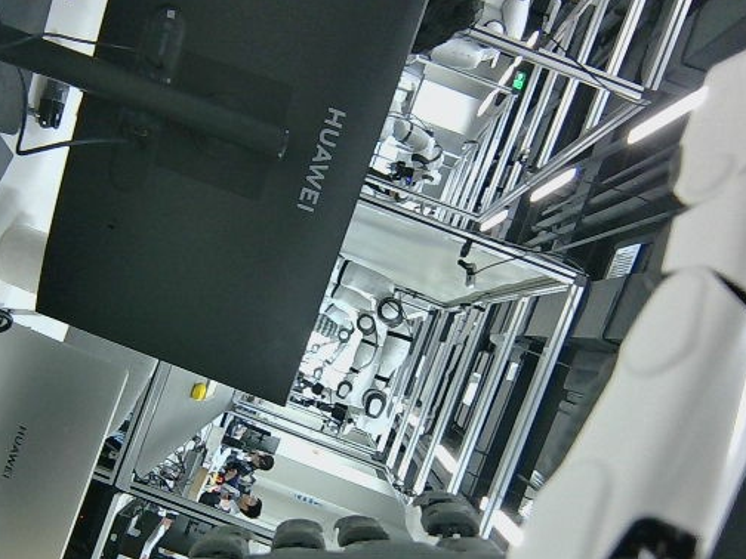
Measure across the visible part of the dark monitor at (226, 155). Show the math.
Real span ≈ 31.2 cm
Opposite edges: (82, 106), (355, 200)
Span in the image = sqrt((355 - 82)^2 + (200 - 106)^2) = 289 px
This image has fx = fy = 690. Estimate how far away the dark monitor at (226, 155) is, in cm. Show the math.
Depth = focal length * real span / span in the image = 690 * 31.2 / 289 = 74.5 cm
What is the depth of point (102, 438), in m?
0.854
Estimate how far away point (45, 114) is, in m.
0.854
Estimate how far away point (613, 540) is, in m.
0.074
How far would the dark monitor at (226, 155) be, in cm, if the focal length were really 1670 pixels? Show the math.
Depth = focal length * real span / span in the image = 1670 * 31.2 / 289 = 180.3 cm
